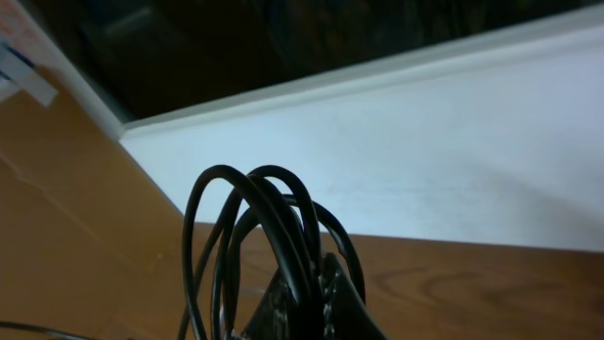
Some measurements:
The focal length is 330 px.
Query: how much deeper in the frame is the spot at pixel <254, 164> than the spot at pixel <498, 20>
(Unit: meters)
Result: Taking the spot at pixel <498, 20> as the reference, the spot at pixel <254, 164> is farther away by 0.301 meters.
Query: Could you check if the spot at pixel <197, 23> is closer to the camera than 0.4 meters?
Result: nope
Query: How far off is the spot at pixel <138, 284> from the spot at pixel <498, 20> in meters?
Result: In the real scene, the spot at pixel <498, 20> and the spot at pixel <138, 284> are separated by 1.053 meters, point to point.
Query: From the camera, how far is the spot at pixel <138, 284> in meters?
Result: From where the picture was taken, the spot at pixel <138, 284> is about 0.964 meters away.
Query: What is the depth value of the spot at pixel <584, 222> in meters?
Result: Measured from the camera, the spot at pixel <584, 222> is 0.504 meters away.
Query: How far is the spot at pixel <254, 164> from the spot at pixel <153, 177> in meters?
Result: The estimated distance from the spot at pixel <153, 177> to the spot at pixel <254, 164> is 0.451 meters.
